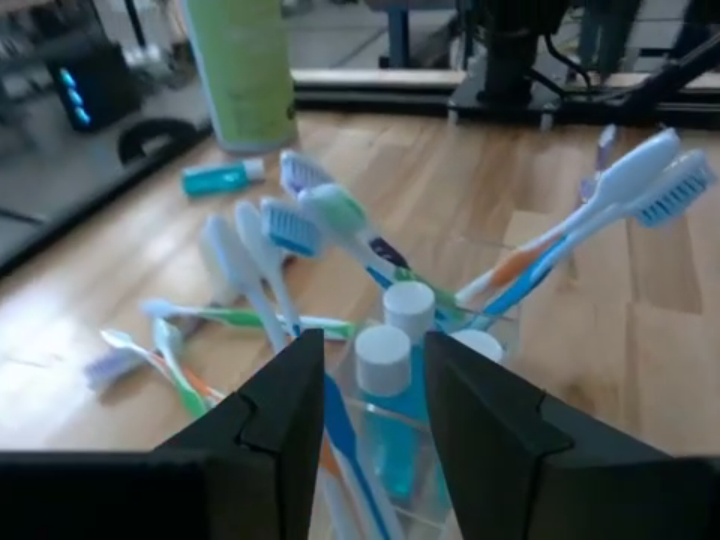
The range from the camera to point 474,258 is 39.6 cm.
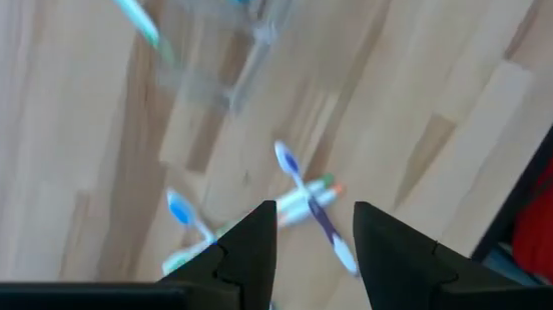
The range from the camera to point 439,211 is 37.6 cm.
